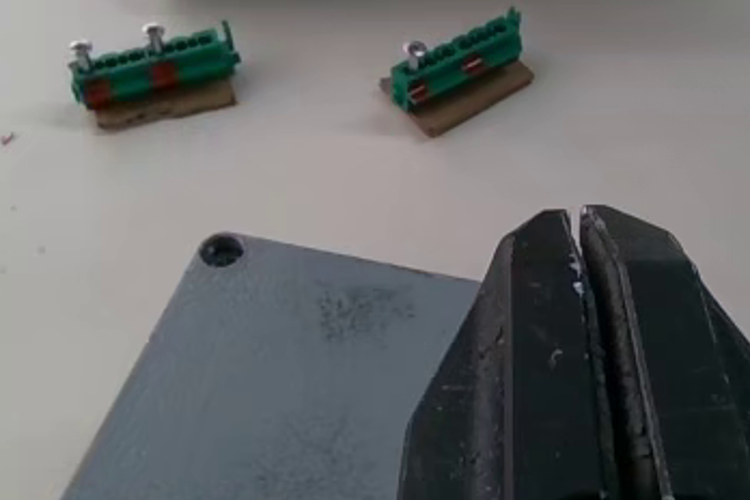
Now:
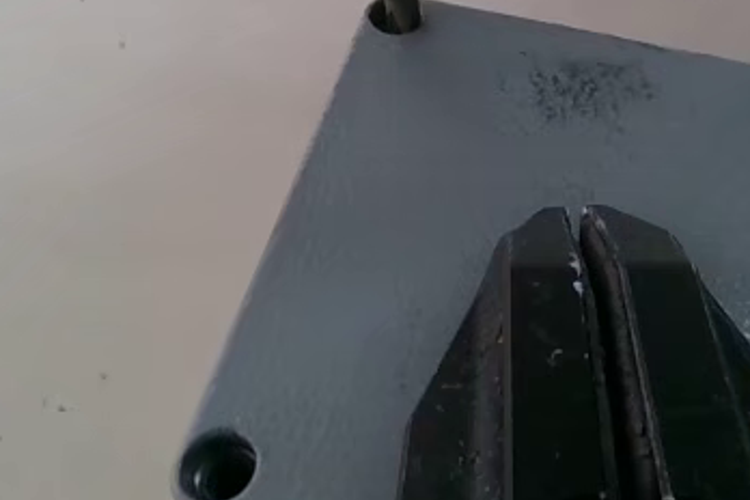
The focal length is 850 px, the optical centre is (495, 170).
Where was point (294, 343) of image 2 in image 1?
out of view
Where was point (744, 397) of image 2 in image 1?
on the gripper
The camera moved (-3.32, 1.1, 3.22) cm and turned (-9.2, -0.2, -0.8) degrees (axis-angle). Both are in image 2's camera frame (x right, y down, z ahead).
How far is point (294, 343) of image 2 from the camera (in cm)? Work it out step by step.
In image 1: out of view, so can't triangulate
Depth ≈ 8.8 cm
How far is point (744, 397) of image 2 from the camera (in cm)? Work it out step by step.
In image 1: it moves with the camera, so can't triangulate
Depth ≈ 7.0 cm
